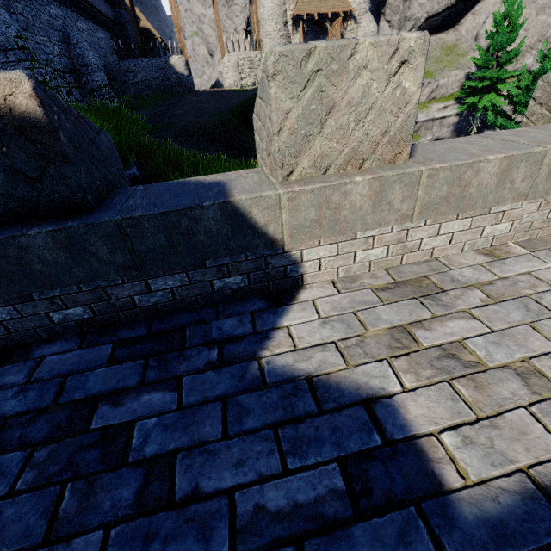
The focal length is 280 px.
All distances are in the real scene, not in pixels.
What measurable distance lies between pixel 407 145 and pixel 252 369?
251cm

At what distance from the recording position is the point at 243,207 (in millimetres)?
2355

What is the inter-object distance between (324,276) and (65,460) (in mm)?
2509

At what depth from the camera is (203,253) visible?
2.52 meters

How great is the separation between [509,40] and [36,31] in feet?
118

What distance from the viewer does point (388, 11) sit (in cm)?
3244

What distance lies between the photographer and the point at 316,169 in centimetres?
259

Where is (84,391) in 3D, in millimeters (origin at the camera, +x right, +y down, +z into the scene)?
(-1475, 896, 2131)

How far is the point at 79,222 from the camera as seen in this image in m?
2.20

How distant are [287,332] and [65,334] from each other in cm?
217

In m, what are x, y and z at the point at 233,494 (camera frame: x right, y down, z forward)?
(-0.23, 1.20, 1.51)

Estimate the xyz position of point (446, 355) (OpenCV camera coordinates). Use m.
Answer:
(1.31, 0.62, 2.12)

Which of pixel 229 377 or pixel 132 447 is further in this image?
pixel 229 377

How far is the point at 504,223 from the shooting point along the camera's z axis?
3.10 metres

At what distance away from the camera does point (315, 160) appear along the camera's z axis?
2.54m

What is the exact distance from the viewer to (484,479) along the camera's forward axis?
1475mm

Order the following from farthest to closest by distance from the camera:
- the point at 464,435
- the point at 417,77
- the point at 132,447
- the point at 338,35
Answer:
the point at 338,35 > the point at 417,77 > the point at 132,447 > the point at 464,435

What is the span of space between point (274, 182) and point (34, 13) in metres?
24.3

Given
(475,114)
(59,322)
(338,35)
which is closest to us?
(59,322)

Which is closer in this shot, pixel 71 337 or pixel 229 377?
pixel 229 377

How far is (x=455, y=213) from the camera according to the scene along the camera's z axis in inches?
113

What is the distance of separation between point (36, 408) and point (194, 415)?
1.24 m

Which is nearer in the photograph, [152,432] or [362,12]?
[152,432]
